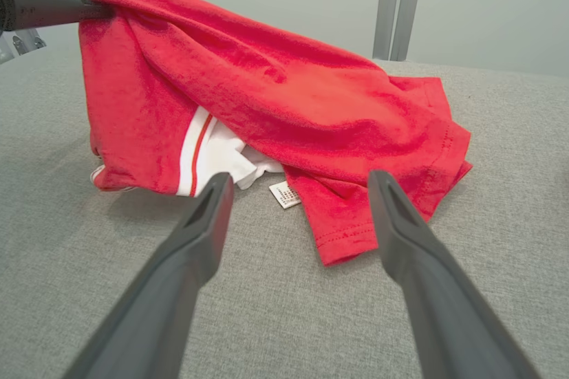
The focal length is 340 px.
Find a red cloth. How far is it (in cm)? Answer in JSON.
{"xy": [341, 120], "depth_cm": 25.5}
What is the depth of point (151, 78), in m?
0.267
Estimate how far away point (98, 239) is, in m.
0.247
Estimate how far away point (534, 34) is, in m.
0.652
